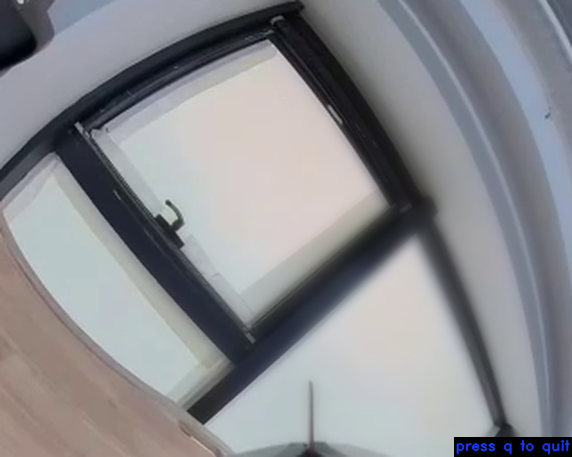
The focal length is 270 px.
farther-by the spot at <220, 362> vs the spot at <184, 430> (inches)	15
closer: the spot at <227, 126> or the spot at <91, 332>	spot at <91, 332>
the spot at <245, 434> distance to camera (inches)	29
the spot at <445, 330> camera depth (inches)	42
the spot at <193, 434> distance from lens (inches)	15
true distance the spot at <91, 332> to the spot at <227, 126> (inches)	29
